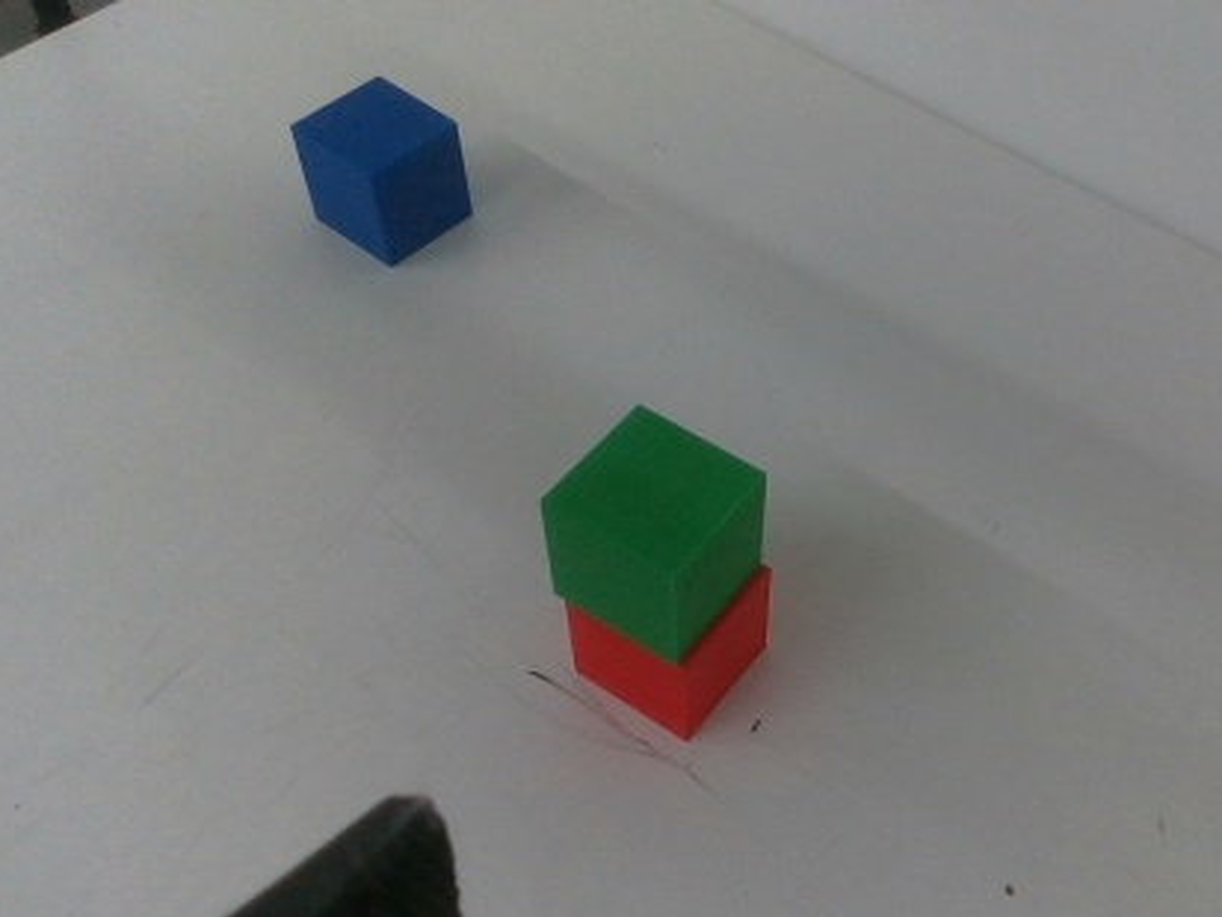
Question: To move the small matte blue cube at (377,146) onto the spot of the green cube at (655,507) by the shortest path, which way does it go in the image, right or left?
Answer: right

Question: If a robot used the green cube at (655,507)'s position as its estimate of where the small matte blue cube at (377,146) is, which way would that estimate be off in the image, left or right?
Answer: right

